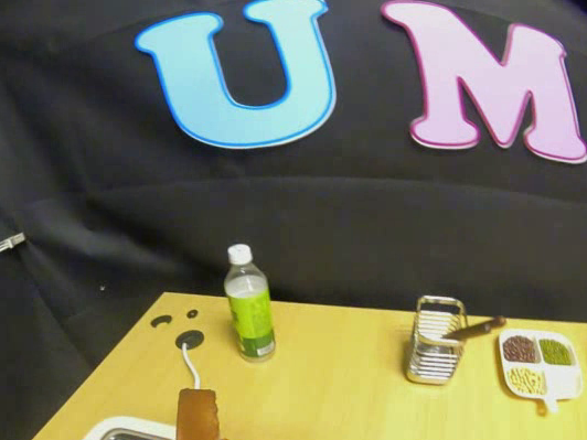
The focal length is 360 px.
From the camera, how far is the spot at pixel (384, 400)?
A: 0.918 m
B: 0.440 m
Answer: B: 0.440 m
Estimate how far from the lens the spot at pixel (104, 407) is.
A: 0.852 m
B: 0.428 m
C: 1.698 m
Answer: B: 0.428 m
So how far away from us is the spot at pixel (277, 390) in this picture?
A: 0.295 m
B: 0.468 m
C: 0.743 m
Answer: B: 0.468 m
